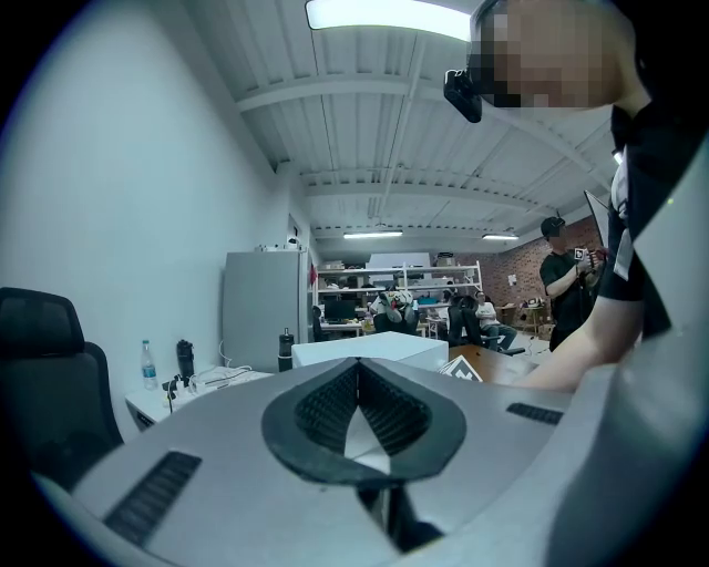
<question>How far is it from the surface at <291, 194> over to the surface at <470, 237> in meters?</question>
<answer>4.28 m</answer>
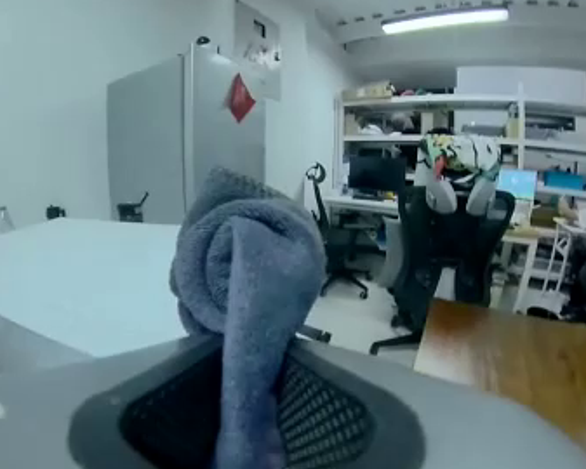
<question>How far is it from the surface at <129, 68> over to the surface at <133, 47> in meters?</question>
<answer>0.12 m</answer>
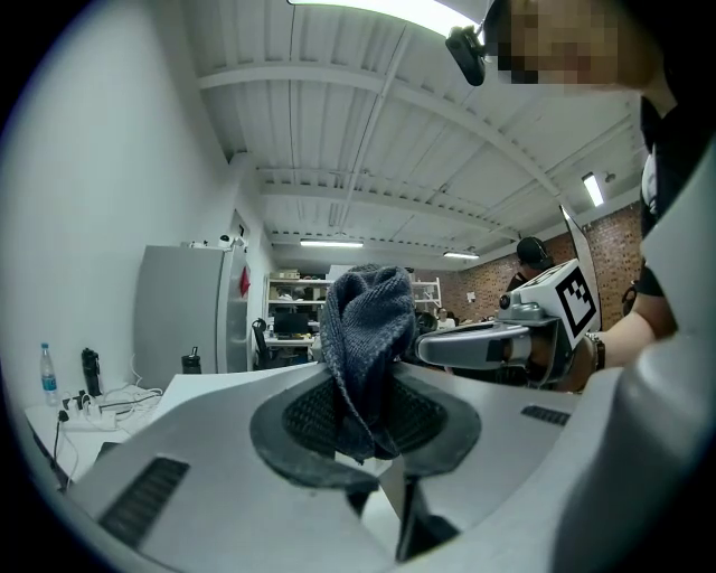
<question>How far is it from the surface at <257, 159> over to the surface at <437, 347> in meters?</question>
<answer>2.42 m</answer>
